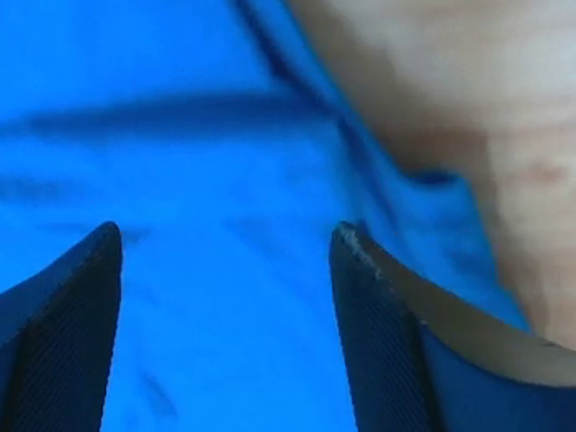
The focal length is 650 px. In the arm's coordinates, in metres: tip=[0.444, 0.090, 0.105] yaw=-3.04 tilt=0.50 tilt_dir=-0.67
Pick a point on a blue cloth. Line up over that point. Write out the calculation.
Blue cloth: pixel (67, 50)
Spot straight below the gripper: (317, 97)
Offset right in the picture ≈ -0.094 m
Offset up in the picture ≈ 0.006 m
Picture right, in the arm's axes = (cos(yaw), sin(yaw)) = (cos(-3.04), sin(-3.04)) = (-0.995, -0.101)
Picture up, in the arm's axes = (-sin(yaw), cos(yaw)) = (0.101, -0.995)
Move = offset right × picture right + offset up × picture up = -0.094 × (-0.995, -0.101) + 0.006 × (0.101, -0.995) = (0.094, 0.004) m
Goal = tip + move = (0.444, 0.090) + (0.094, 0.004) = (0.538, 0.094) m
Distance to move = √(0.094² + 0.004²) = 0.094 m
Lined up before the move (within 0.02 m)? 0.094 ≥ 0.02, so no
